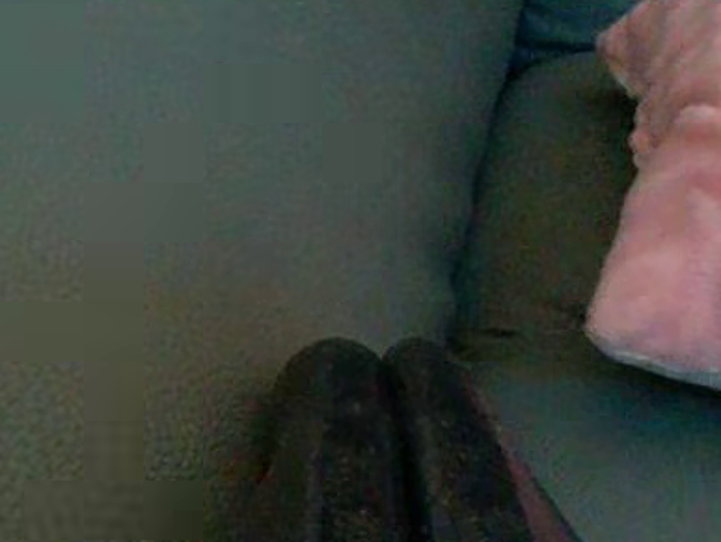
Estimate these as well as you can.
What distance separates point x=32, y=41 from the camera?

10.5 cm

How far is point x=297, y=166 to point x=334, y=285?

2.3 cm

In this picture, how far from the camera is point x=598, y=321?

14.4 cm

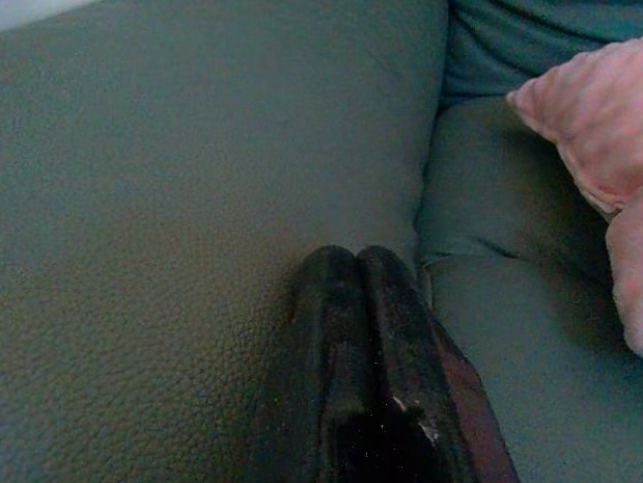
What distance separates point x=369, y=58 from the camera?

23.0 cm

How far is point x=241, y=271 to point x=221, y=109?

6.1 cm

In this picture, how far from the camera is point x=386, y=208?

17.6 cm

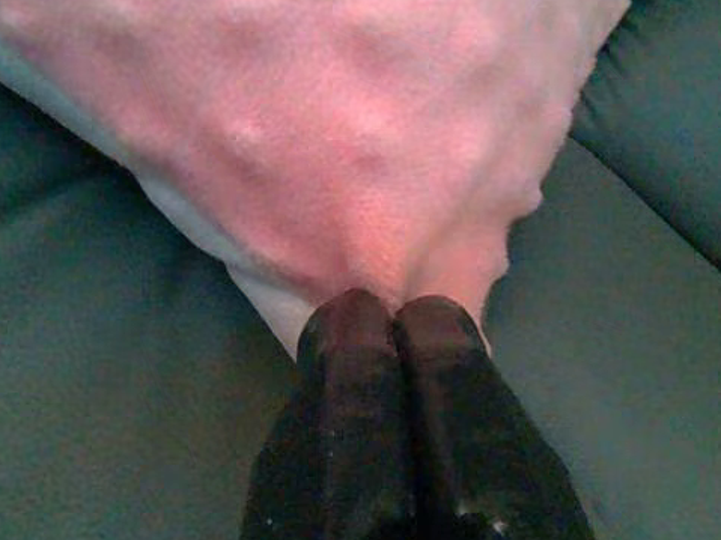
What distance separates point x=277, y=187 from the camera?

11.2 cm

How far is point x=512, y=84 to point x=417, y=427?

8.3 cm

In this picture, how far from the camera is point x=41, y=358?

11.6 cm

